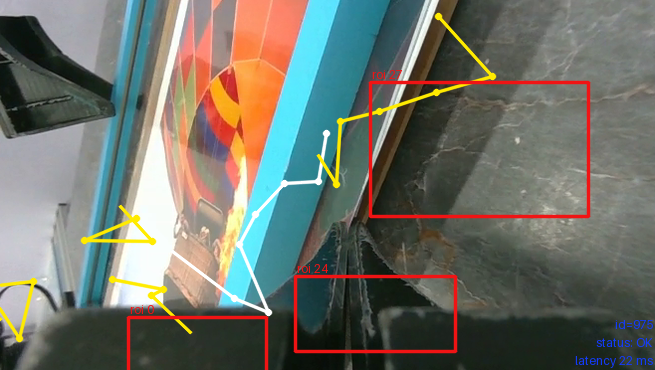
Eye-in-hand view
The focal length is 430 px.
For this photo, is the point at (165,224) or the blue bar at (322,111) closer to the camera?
blue bar at (322,111)
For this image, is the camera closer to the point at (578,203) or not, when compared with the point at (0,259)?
yes
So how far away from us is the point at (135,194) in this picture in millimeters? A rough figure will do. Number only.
419
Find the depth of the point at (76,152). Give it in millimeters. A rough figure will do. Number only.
760
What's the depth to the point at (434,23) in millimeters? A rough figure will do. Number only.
151
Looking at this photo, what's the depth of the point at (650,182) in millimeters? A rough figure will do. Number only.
101
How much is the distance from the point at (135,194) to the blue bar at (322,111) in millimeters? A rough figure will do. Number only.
327
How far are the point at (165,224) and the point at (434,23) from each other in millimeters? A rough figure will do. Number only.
273
